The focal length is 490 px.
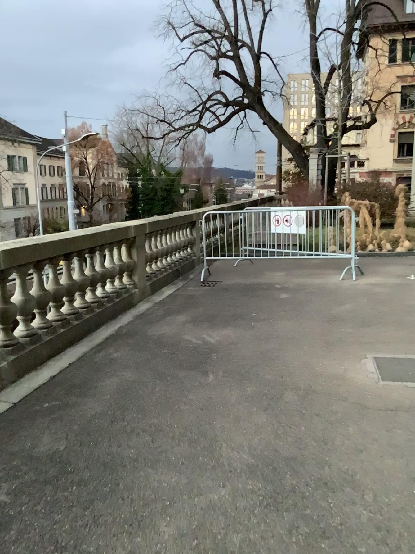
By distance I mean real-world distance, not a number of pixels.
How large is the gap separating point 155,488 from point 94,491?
0.99 feet

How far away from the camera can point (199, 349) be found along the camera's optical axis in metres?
4.60

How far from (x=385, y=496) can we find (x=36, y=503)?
5.43 ft

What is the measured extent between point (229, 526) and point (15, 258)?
2.74m

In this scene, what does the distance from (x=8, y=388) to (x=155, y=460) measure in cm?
164

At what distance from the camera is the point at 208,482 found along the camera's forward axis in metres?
2.49

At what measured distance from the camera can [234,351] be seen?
177 inches

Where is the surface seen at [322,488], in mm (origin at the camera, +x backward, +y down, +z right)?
(-2392, 1020, 554)

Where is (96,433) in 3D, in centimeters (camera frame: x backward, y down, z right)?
(-305, 96, -68)

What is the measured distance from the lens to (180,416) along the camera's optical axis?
323 cm

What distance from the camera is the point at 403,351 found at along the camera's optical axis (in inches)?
167

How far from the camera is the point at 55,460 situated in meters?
2.75

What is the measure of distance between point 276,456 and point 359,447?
18.6 inches

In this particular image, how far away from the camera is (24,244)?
420 cm

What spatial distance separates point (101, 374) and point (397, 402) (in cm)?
224

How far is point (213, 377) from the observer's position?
3.90 meters

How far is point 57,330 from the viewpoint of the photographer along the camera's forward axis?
472cm

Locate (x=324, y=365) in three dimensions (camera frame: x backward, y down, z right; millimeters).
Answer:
(-4013, 718, 952)
